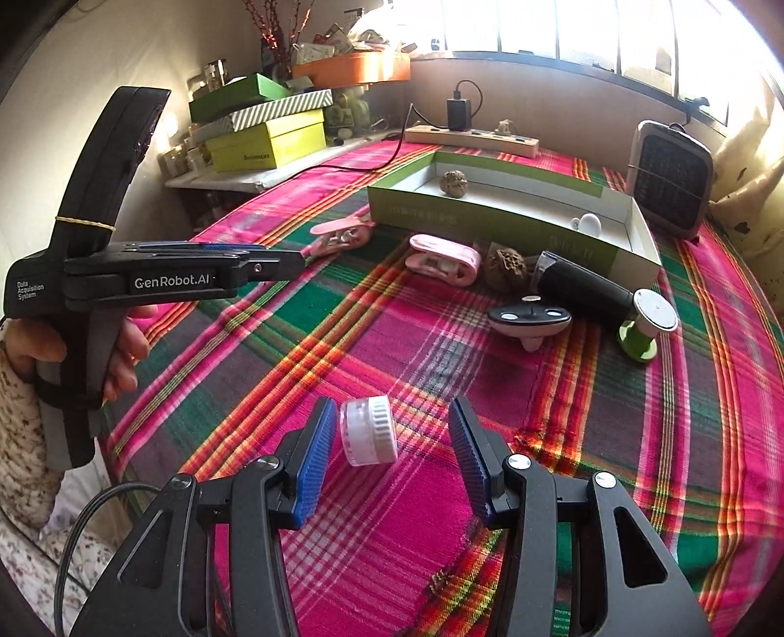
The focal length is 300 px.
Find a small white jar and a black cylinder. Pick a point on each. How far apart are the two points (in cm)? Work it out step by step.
Small white jar: at (368, 431), depth ≈ 10.6 cm
Black cylinder: at (578, 289), depth ≈ 15.3 cm
Offset across the image ≈ 13.5 cm
Depth offset = 15.3 - 10.6 = 4.7 cm
Straight-line distance = √(offset across the image² + depth offset²) = √(13.5² + 4.7²) = 14.3 cm
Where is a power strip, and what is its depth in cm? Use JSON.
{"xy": [471, 135], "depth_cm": 44.8}
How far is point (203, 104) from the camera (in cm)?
33.0
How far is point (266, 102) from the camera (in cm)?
39.5
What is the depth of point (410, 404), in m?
0.137
